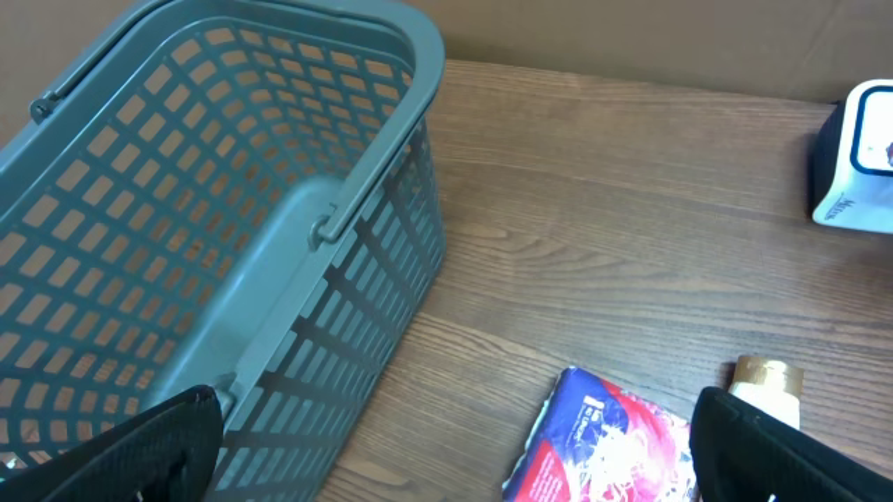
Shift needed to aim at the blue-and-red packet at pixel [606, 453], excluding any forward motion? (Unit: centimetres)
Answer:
right 12.9 and down 23.5
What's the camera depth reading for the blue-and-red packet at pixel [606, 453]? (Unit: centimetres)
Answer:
36.5
